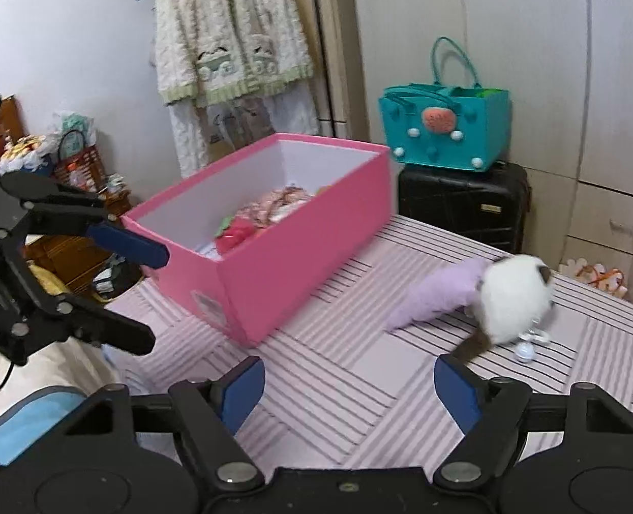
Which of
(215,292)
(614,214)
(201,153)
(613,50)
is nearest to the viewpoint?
(215,292)

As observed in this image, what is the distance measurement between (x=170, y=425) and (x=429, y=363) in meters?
0.280

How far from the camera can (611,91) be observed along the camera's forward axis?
2.254ft

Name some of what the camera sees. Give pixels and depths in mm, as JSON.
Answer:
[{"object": "black suitcase", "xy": [463, 203], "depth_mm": 926}]

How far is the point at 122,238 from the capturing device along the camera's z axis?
0.735ft

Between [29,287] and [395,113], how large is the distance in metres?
0.964

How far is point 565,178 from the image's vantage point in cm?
90.3

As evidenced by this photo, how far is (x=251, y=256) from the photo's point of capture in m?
0.334

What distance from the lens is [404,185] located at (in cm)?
100.7

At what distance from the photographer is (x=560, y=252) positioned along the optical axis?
102.8 cm

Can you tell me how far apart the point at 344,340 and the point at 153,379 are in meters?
0.202

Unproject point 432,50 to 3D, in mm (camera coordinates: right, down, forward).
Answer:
(318, -593, 925)

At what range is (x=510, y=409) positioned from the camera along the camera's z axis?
7.6 cm

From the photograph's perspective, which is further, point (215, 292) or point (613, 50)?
point (613, 50)

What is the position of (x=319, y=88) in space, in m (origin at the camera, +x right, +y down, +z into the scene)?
(0.003, -0.676, 1.414)

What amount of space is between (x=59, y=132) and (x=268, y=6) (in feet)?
3.153

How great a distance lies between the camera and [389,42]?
102.5cm

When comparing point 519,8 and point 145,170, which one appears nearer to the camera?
point 519,8
